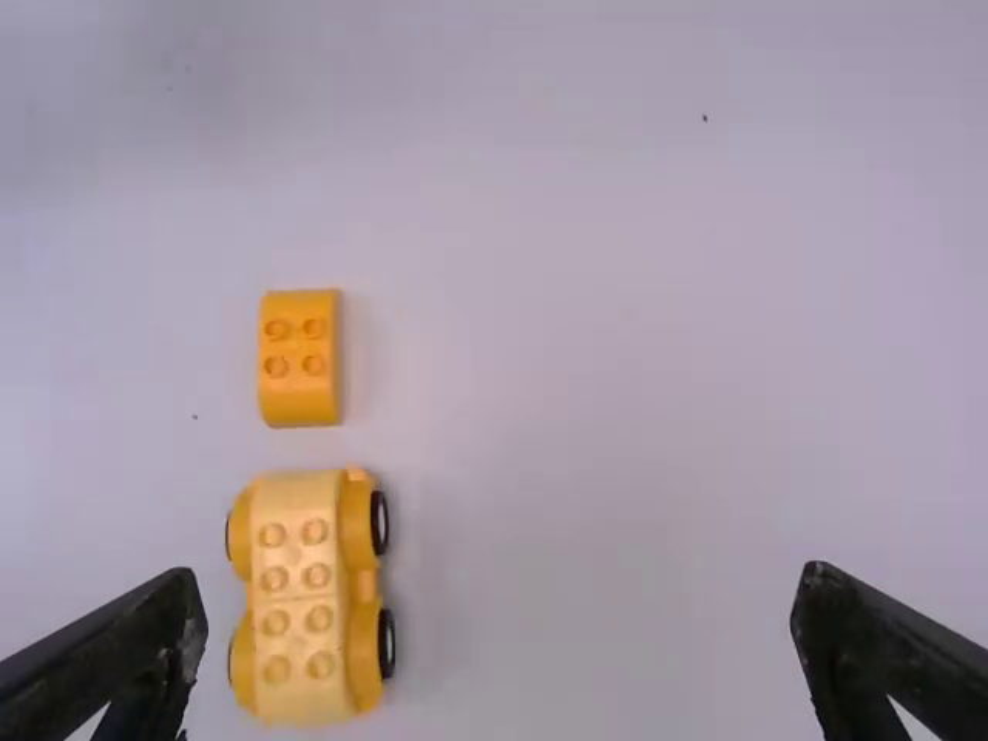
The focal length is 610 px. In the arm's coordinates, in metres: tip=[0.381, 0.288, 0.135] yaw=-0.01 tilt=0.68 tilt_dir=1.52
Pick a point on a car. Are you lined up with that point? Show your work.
Car: at (301, 596)
Where the gripper would land if lowered vertically: (486, 549)
Error right in the image ≈ -0.068 m
Error up in the image ≈ -0.015 m
Image right, in the arm's axes = (cos(yaw), sin(yaw)) = (cos(-0.01), sin(-0.01)) = (1.000, -0.010)
Image up, in the arm's axes = (-sin(yaw), cos(yaw)) = (0.010, 1.000)
Move = error right × image right + error up × image up = -0.068 × (1.000, -0.010) + (-0.015) × (0.010, 1.000) = (-0.068, -0.014) m
Target = tip + move = (0.381, 0.288) + (-0.068, -0.014) = (0.313, 0.274) m
Length of the move = √((-0.068)² + (-0.014)²) = 0.069 m
Lined up (within 0.02 m)? 0.069 ≥ 0.02, so no
